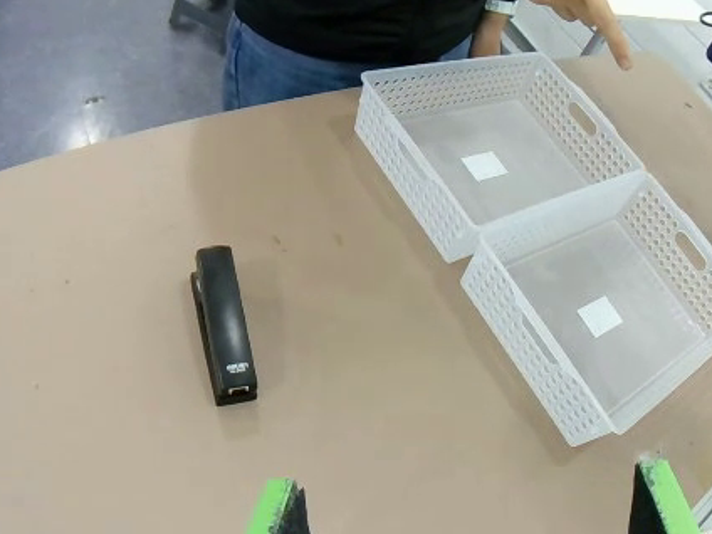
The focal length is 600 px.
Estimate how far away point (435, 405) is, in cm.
50.9
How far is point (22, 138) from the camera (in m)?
1.433
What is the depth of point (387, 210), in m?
0.595
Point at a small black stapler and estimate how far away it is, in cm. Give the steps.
Location: (217, 296)
Opposite edges: (207, 249), (238, 402)
Span in pixels = sqrt((238 - 207)**2 + (402 - 249)**2) = 156 px
Real span ~ 11.8 cm
Distance = focal length * real span / span in pixels = 600 * 11.8 / 156 = 45.4 cm
